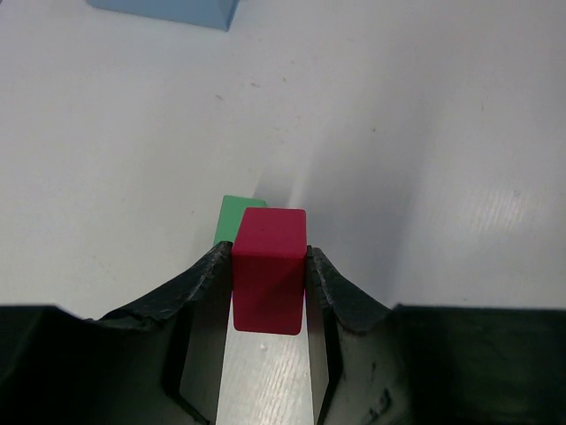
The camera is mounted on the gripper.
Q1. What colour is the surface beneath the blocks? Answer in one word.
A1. White

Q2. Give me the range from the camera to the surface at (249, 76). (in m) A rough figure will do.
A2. 0.34 meters

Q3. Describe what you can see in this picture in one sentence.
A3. My dark gripper fingers are around a red block above a pale, speckled surface, with a green block just behind it and part of a blue object at the top edge.

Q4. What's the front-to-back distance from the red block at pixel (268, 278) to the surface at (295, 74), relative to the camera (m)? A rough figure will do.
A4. 0.20 meters

